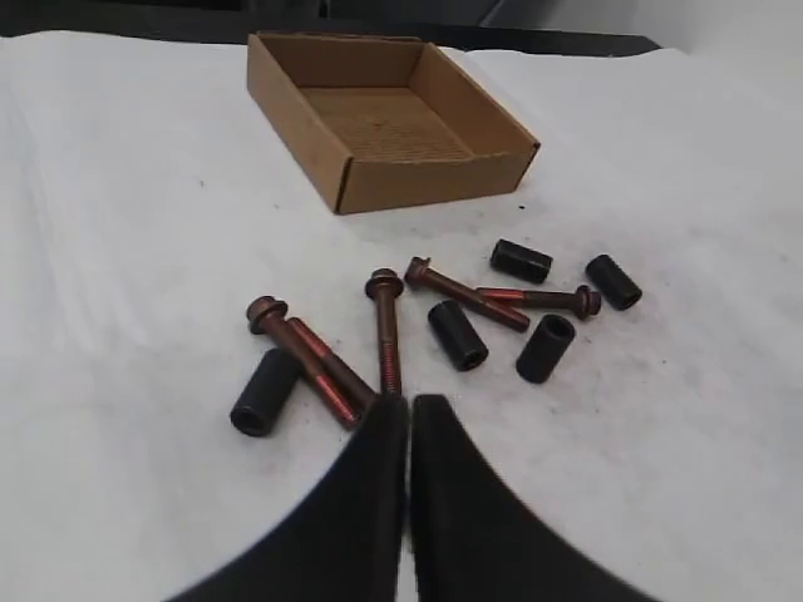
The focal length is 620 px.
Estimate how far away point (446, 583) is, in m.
0.062
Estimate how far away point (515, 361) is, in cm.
31.3
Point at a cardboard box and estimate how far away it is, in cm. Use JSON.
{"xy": [427, 182], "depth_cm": 38.6}
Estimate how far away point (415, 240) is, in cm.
36.5
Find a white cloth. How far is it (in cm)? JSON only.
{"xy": [127, 188], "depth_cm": 32.7}
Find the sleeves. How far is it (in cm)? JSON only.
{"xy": [458, 334], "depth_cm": 29.7}
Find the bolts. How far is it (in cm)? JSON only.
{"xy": [387, 331], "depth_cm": 29.3}
